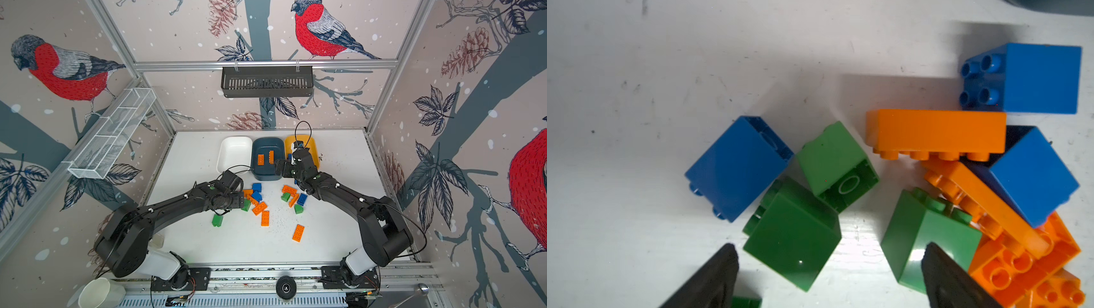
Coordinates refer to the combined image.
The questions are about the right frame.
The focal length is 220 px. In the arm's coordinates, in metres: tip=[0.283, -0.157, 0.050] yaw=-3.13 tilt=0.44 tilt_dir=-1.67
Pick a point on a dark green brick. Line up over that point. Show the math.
Dark green brick: pixel (793, 234)
Going straight down, the gripper lands at: (825, 240)
Error right in the picture ~ -0.016 m
Error up in the picture ~ 0.003 m
Picture right, in the arm's axes = (cos(yaw), sin(yaw)) = (cos(-3.13), sin(-3.13)) = (-1.000, -0.012)
Picture up, in the arm's axes = (-sin(yaw), cos(yaw)) = (0.012, -1.000)
Move = error right * picture right + error up * picture up = -0.016 * (-1.000, -0.012) + 0.003 * (0.012, -1.000) = (0.016, -0.003) m
Goal = tip + move = (0.283, -0.157) + (0.016, -0.003) = (0.299, -0.160) m
Length of the move = sqrt(0.016**2 + (-0.003)**2) = 0.016 m
Lined up to begin with (within 0.02 m)? 0.016 < 0.02, so yes
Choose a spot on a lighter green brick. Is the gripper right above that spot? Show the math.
Lighter green brick: pixel (920, 225)
Going straight down, the gripper lands at: (825, 240)
Error right in the picture ~ 0.047 m
Error up in the picture ~ 0.005 m
Picture right, in the arm's axes = (cos(yaw), sin(yaw)) = (cos(-3.13), sin(-3.13)) = (-1.000, -0.012)
Picture up, in the arm's axes = (-sin(yaw), cos(yaw)) = (0.012, -1.000)
Move = error right * picture right + error up * picture up = 0.047 * (-1.000, -0.012) + 0.005 * (0.012, -1.000) = (-0.047, -0.006) m
Goal = tip + move = (0.283, -0.157) + (-0.047, -0.006) = (0.236, -0.163) m
Length of the move = sqrt((-0.047)**2 + (-0.006)**2) = 0.047 m
Lined up (within 0.02 m)? 0.047 >= 0.02, so no
